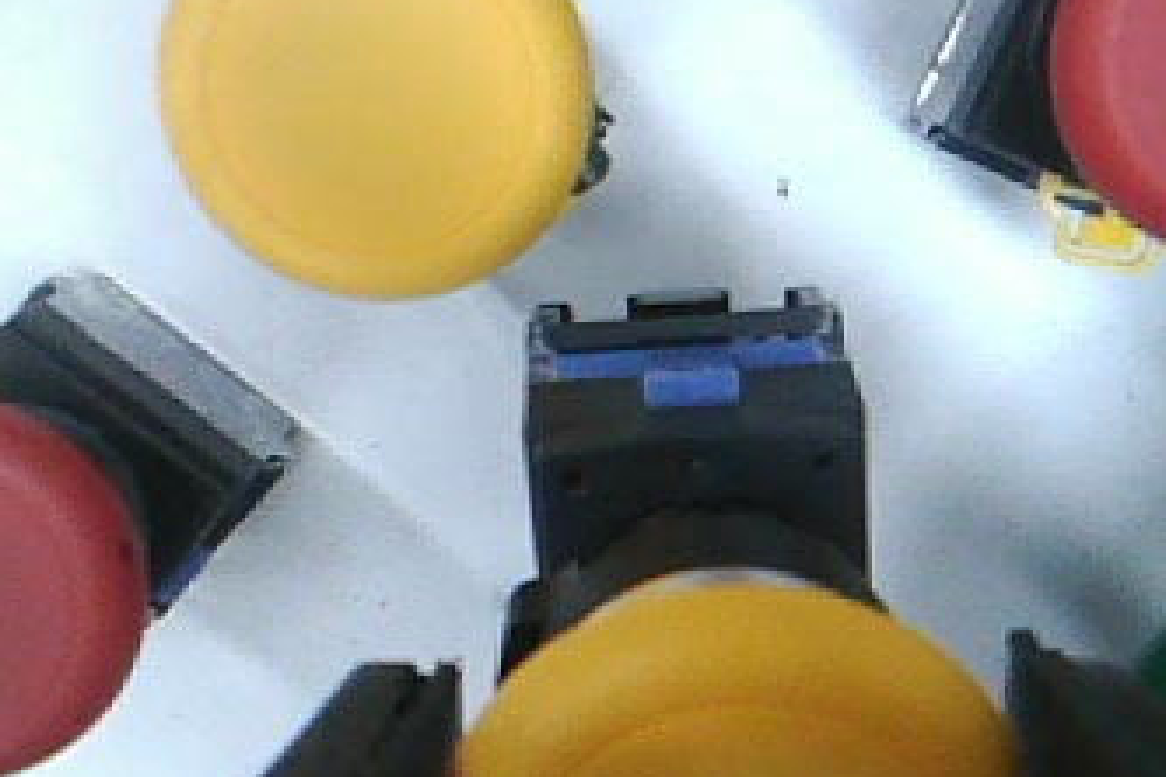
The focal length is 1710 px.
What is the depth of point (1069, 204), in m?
0.202
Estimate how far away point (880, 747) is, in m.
0.111
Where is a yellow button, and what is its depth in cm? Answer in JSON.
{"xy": [376, 50], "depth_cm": 15.2}
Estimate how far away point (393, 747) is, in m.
0.108
